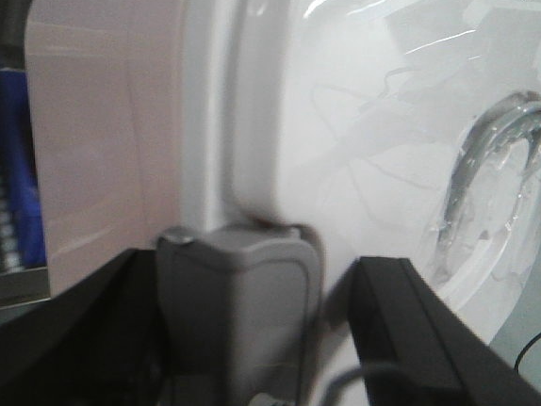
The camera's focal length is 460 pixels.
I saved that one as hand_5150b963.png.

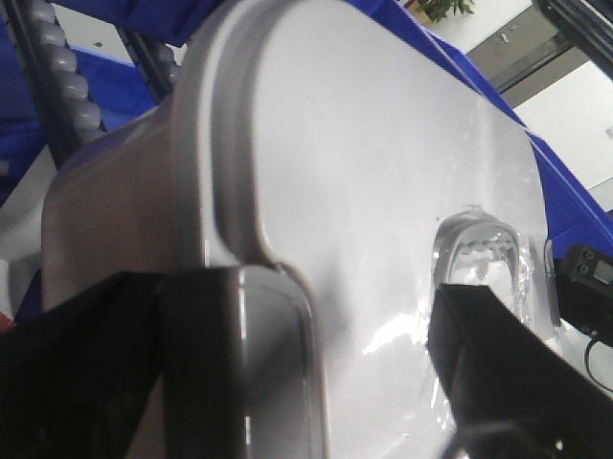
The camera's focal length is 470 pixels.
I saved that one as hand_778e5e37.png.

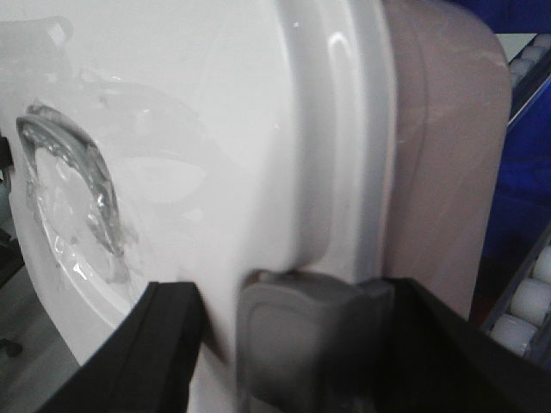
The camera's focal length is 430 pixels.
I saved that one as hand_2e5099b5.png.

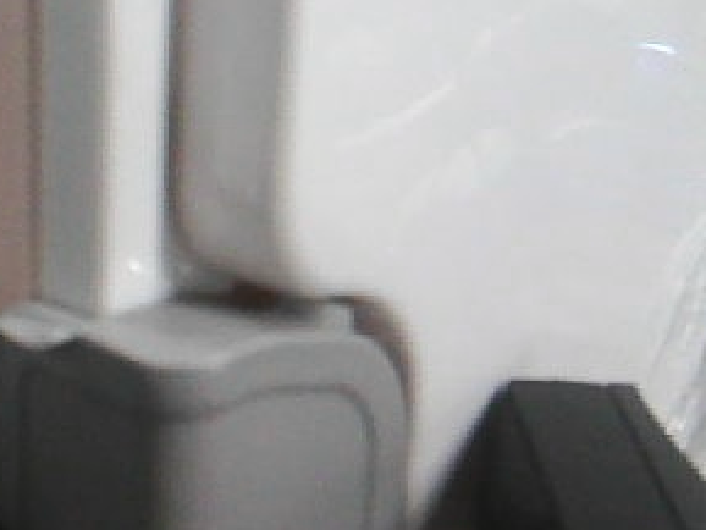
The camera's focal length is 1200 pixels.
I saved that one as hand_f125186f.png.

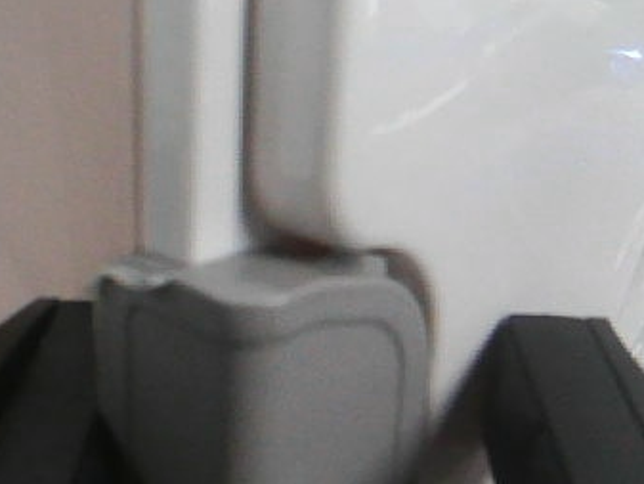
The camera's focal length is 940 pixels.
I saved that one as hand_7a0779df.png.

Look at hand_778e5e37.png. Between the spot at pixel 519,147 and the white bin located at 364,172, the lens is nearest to the white bin located at 364,172.
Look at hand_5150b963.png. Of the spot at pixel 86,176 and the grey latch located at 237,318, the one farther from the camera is the spot at pixel 86,176.
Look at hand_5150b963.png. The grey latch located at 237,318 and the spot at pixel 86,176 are 76mm apart.
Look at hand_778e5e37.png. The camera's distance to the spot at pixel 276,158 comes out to 117mm.
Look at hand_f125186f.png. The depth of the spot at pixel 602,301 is 138mm.
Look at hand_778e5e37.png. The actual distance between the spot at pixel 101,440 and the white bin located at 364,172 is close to 104mm.
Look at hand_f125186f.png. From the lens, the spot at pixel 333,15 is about 85mm away.
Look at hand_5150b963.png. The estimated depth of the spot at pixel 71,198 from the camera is 152mm.
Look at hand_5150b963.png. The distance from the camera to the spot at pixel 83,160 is 138mm.
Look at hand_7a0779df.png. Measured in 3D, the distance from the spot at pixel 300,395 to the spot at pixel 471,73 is 38mm.
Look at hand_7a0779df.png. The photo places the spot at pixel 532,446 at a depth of 97mm.
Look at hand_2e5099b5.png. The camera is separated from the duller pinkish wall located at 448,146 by 105mm.
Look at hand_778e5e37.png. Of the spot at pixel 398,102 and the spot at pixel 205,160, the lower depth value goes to the spot at pixel 205,160.
